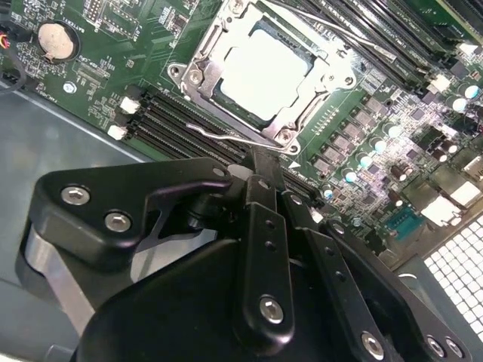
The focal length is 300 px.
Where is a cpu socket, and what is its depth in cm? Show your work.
Position in the image: (262, 71)
Edges: (206, 32), (317, 110)
Apparent size = sqrt((317 - 206)**2 + (110 - 32)**2) = 136 px
Physical size ~ 8.4 cm
Distance from the camera = focal length * physical size / apparent size = 300 * 8.4 / 136 = 18.5 cm
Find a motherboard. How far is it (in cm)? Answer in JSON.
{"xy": [359, 90], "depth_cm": 19.4}
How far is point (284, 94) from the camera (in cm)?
18.8
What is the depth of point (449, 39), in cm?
17.2
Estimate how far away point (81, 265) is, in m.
0.068
